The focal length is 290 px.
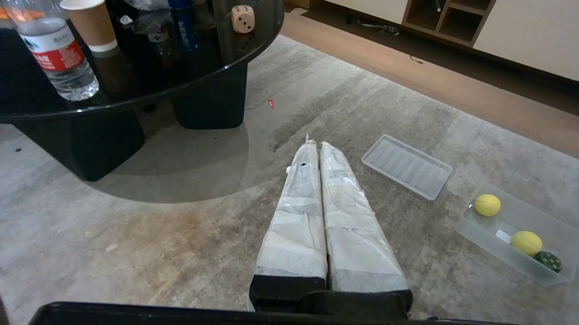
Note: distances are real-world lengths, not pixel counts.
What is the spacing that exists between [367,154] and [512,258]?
1.671ft

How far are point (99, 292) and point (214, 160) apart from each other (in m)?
0.493

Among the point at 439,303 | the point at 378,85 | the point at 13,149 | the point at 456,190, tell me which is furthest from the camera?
the point at 378,85

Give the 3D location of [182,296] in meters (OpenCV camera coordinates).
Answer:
(-0.266, 0.317, 0.714)

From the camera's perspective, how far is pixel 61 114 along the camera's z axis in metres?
0.496

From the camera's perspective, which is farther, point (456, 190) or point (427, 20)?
point (427, 20)

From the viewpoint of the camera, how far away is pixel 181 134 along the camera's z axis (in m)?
1.099

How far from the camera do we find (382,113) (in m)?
1.216

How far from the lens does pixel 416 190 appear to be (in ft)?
3.103

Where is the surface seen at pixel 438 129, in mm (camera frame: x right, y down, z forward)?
(588, -152, 1156)

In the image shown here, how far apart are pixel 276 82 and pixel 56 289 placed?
1.073 meters

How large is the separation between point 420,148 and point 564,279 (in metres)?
0.539

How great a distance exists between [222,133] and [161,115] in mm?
276

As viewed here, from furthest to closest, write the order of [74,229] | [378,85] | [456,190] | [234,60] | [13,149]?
[378,85] > [13,149] > [456,190] > [74,229] > [234,60]

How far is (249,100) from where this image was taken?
124.8cm

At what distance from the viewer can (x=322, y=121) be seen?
117.0 centimetres

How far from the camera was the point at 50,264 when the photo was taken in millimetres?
759

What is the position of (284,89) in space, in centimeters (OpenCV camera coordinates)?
(-2.5, -35.3, 131.4)

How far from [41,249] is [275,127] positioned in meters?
0.804

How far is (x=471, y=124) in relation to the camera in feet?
3.880

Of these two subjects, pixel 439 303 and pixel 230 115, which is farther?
pixel 230 115

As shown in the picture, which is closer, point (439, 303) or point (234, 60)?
point (234, 60)

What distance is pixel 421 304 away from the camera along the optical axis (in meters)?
0.716
